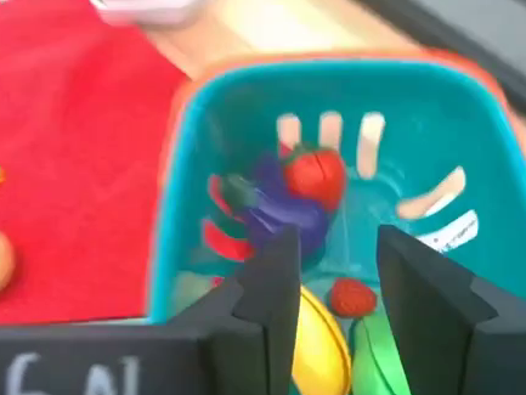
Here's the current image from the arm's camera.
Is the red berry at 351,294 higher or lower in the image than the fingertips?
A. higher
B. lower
B.
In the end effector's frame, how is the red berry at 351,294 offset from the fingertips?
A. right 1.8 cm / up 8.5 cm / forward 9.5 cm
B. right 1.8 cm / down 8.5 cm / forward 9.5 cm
B.
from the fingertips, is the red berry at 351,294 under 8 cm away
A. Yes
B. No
B.
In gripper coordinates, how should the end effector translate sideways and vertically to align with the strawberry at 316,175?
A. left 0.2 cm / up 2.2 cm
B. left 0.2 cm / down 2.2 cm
B.
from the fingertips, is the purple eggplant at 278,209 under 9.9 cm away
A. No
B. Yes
A.
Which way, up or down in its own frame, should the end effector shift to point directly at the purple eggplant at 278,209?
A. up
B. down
B.
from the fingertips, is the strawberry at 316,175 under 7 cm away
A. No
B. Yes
A.
